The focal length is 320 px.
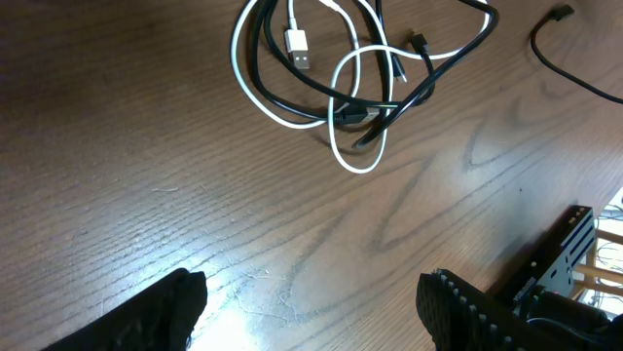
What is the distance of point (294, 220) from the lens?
0.230m

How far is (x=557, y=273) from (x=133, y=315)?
500mm

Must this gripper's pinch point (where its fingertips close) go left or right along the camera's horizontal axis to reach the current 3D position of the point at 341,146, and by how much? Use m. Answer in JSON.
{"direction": "right", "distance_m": 0.022}

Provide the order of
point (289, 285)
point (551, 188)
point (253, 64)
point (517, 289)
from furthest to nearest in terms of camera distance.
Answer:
point (551, 188) > point (517, 289) > point (289, 285) > point (253, 64)

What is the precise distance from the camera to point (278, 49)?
20.9cm

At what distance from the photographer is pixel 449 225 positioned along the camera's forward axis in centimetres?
32.3

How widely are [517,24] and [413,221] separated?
0.260 m

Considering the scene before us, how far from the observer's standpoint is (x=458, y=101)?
312 millimetres

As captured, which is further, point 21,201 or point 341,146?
point 341,146

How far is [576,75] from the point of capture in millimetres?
437

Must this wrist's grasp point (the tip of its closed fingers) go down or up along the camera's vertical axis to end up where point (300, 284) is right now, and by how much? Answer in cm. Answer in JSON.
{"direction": "down", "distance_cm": 4.7}

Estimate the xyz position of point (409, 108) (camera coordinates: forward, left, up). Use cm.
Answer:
(27.9, -8.4, 5.9)

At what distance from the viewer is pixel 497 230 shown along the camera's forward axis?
1.213 feet

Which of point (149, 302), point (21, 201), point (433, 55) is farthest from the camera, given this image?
point (433, 55)

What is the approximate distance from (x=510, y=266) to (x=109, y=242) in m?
0.428

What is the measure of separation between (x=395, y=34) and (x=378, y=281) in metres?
0.211

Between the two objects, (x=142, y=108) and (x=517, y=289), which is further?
(x=517, y=289)

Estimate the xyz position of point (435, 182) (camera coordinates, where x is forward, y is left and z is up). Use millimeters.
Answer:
(305, -117, -7)

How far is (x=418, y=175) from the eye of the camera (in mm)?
292

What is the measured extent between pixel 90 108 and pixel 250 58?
9.4 centimetres

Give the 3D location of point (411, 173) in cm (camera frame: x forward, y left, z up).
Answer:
(28.7, -8.8, 0.3)

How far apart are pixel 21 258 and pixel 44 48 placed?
103 millimetres

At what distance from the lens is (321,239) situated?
244 mm

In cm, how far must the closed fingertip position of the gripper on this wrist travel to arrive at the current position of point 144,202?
12.9

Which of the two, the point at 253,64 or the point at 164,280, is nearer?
the point at 164,280

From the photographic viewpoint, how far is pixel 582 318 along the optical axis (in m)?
0.323

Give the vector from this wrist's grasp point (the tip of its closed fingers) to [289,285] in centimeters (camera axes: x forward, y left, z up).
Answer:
(13.8, 1.7, -4.7)
